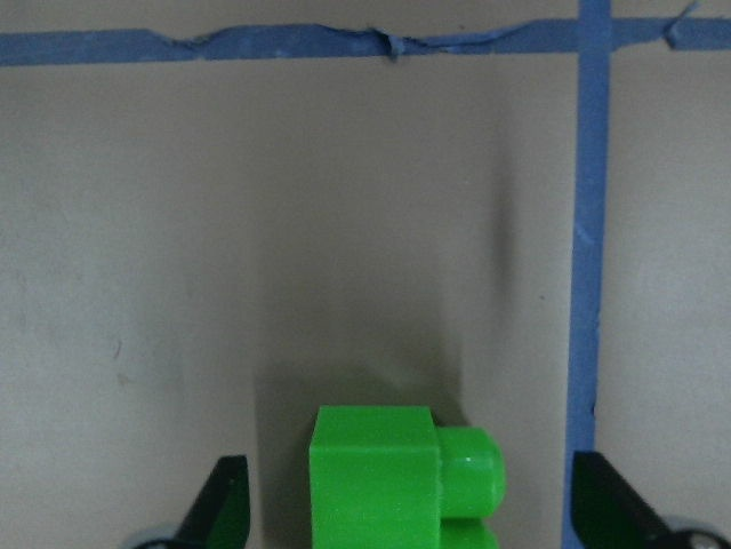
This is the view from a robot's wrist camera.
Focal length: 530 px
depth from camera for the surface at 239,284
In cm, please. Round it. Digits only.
18
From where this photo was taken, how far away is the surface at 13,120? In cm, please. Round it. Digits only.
17
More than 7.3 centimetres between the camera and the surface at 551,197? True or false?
true
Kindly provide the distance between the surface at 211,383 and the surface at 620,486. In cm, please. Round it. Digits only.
13
